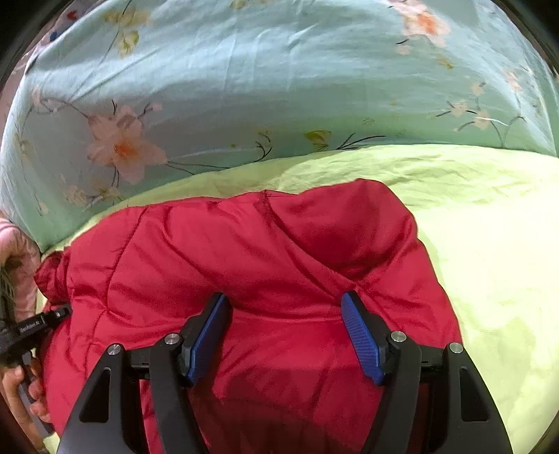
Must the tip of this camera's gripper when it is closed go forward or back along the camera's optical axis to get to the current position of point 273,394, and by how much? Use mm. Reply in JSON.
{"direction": "back", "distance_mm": 44}

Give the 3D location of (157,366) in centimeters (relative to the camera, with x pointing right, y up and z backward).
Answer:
(-4.4, -4.5, -5.6)

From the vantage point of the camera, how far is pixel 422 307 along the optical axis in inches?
3.84

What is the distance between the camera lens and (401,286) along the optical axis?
0.348ft

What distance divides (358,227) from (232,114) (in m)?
0.13

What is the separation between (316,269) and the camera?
11.4cm

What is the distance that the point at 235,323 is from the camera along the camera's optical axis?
112mm

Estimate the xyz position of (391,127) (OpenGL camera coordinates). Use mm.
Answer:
(100, 102, -161)

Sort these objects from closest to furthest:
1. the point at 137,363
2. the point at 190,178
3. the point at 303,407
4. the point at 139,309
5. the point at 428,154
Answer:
the point at 137,363 < the point at 303,407 < the point at 139,309 < the point at 428,154 < the point at 190,178

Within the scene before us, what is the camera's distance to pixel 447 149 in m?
0.16

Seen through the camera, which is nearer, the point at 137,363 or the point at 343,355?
the point at 137,363

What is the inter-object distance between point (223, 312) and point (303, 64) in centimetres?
17.7

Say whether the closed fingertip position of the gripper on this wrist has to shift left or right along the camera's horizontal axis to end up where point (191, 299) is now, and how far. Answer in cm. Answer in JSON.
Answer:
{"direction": "left", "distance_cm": 5.5}

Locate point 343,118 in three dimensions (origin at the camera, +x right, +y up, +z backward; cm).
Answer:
(5.1, 10.3, -15.9)

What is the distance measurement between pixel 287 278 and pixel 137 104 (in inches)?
7.41

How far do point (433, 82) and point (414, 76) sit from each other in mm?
24

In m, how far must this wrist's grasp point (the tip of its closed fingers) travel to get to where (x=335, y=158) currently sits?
0.13

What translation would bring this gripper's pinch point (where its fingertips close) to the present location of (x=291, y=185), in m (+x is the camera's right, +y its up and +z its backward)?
(0.006, 0.084, -0.060)

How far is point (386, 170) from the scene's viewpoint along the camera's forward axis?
0.554 feet

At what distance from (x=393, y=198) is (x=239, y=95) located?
0.14m

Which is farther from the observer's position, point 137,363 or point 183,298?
point 183,298

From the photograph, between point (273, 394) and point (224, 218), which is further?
point (224, 218)

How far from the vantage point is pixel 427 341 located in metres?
0.09

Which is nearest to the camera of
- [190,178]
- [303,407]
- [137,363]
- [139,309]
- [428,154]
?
[137,363]

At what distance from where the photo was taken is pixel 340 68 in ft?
0.41

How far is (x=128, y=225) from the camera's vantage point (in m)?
0.13

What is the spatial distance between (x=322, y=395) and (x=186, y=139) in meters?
0.22
